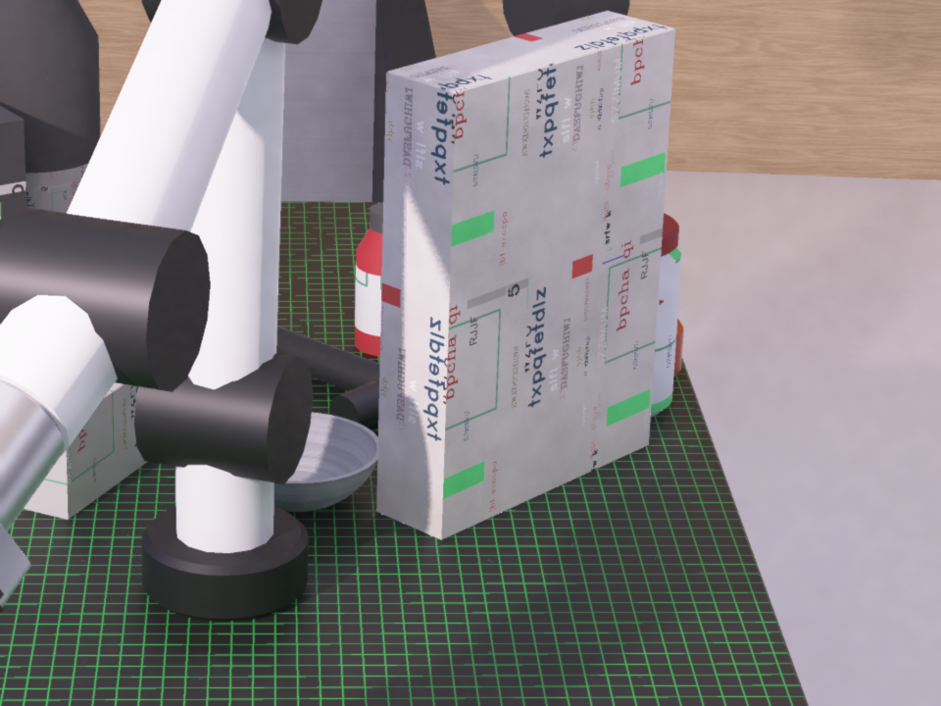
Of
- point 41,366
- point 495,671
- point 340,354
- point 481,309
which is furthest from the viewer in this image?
point 340,354

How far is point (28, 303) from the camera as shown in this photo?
1172 mm

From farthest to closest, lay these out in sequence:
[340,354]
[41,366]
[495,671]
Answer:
[340,354], [495,671], [41,366]

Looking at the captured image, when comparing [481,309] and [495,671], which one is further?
[481,309]

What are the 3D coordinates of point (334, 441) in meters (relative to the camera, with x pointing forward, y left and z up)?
(1.698, 0.085, -0.056)

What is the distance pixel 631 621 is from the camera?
1.534 meters

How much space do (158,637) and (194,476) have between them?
9.2cm

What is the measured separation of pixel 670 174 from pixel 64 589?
2.924 m

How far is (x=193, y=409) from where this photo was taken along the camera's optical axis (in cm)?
148.1

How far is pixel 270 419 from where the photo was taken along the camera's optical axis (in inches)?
57.95

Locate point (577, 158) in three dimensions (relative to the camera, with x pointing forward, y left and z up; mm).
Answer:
(1613, -64, 116)

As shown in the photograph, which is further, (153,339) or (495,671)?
(495,671)

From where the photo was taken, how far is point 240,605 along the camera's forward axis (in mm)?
1510

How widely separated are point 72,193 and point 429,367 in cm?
31.2

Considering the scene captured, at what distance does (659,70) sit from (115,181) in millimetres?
513

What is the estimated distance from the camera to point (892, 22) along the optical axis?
4.301 m

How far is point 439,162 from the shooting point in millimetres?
1535

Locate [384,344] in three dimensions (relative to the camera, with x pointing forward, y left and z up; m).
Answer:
(1.607, 0.051, 0.005)

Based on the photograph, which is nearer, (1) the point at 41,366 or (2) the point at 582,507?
(1) the point at 41,366

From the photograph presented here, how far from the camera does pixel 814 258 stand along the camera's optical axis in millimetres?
4043

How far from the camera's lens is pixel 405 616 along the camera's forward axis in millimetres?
1530

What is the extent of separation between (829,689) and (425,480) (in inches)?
51.90

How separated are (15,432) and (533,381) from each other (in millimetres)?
559
